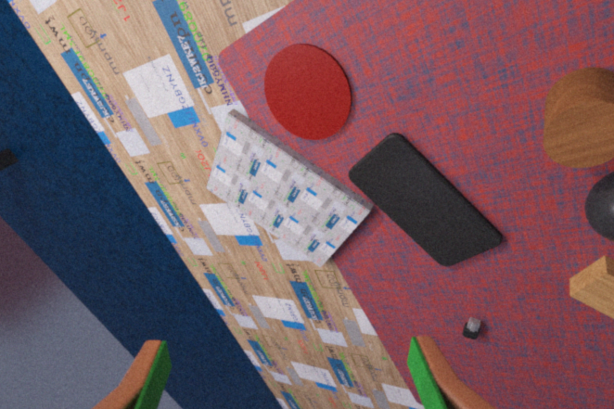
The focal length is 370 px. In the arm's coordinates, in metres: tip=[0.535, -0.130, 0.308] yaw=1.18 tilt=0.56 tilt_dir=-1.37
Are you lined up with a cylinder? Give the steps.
Cylinder: at (585, 118)
Where the gripper would land: (451, 56)
Offset right in the image ≈ 0.090 m
Offset up in the image ≈ -0.003 m
Image right, in the arm's axes = (cos(yaw), sin(yaw)) = (cos(1.18), sin(1.18)) = (0.381, 0.925)
Image up, in the arm's axes = (-sin(yaw), cos(yaw)) = (-0.925, 0.381)
Move = offset right * image right + offset up * image up = 0.090 * (0.381, 0.925) + (-0.003) * (-0.925, 0.381) = (0.037, 0.082) m
Goal = tip + move = (0.535, -0.130) + (0.037, 0.082) = (0.572, -0.048) m
Distance to move = sqrt(0.037^2 + 0.082^2) = 0.090 m
Lined up (within 0.02 m)? 0.090 >= 0.02, so no
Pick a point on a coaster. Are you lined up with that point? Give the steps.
Coaster: at (308, 91)
Where the gripper would land: (451, 56)
Offset right in the image ≈ -0.117 m
Offset up in the image ≈ -0.048 m
Image right, in the arm's axes = (cos(yaw), sin(yaw)) = (cos(1.18), sin(1.18)) = (0.381, 0.925)
Image up, in the arm's axes = (-sin(yaw), cos(yaw)) = (-0.925, 0.381)
Move = offset right * image right + offset up * image up = -0.117 * (0.381, 0.925) + (-0.048) * (-0.925, 0.381) = (0.000, -0.127) m
Goal = tip + move = (0.535, -0.130) + (0.000, -0.127) = (0.535, -0.257) m
Distance to move = sqrt(0.000^2 + (-0.127)^2) = 0.127 m
Lined up (within 0.02 m)? 0.127 >= 0.02, so no
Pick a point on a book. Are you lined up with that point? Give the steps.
Book: at (283, 190)
Where the gripper would land: (451, 56)
Offset right in the image ≈ -0.141 m
Offset up in the image ≈ -0.167 m
Image right, in the arm's axes = (cos(yaw), sin(yaw)) = (cos(1.18), sin(1.18)) = (0.381, 0.925)
Image up, in the arm's axes = (-sin(yaw), cos(yaw)) = (-0.925, 0.381)
Move = offset right * image right + offset up * image up = -0.141 * (0.381, 0.925) + (-0.167) * (-0.925, 0.381) = (0.101, -0.194) m
Goal = tip + move = (0.535, -0.130) + (0.101, -0.194) = (0.636, -0.324) m
Distance to move = sqrt(0.101^2 + (-0.194)^2) = 0.219 m
Lined up (within 0.02 m)? 0.219 >= 0.02, so no
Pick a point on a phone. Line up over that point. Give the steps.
Phone: at (423, 201)
Where the gripper would land: (451, 56)
Offset right in the image ≈ 0.014 m, ignoring height (the point only appears left of the landing spot because of the viewpoint)
Offset up in the image ≈ -0.132 m
Image right, in the arm's axes = (cos(yaw), sin(yaw)) = (cos(1.18), sin(1.18)) = (0.381, 0.925)
Image up, in the arm's axes = (-sin(yaw), cos(yaw)) = (-0.925, 0.381)
Move = offset right * image right + offset up * image up = 0.014 * (0.381, 0.925) + (-0.132) * (-0.925, 0.381) = (0.127, -0.037) m
Goal = tip + move = (0.535, -0.130) + (0.127, -0.037) = (0.662, -0.167) m
Distance to move = sqrt(0.127^2 + (-0.037)^2) = 0.132 m
Already lined up (within 0.02 m)? 0.132 >= 0.02, so no
